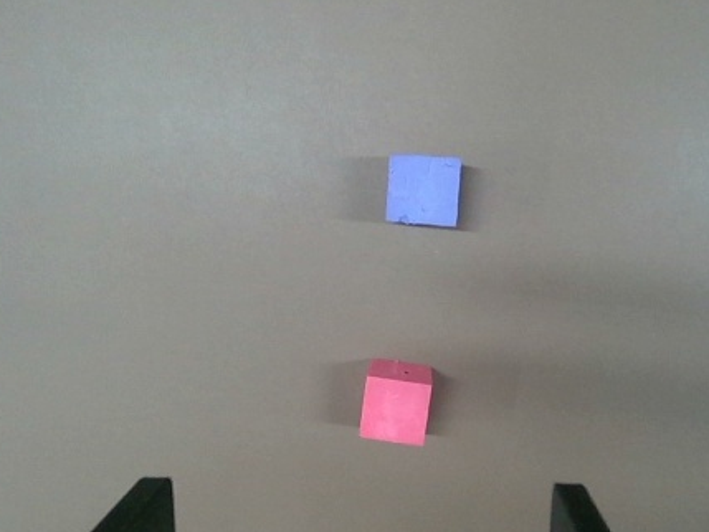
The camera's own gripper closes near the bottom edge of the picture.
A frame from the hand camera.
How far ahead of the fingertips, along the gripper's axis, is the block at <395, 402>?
40.9 cm ahead.
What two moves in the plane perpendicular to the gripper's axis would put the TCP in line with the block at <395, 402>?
You'd move 0.3 cm to the right and 8.6 cm down.
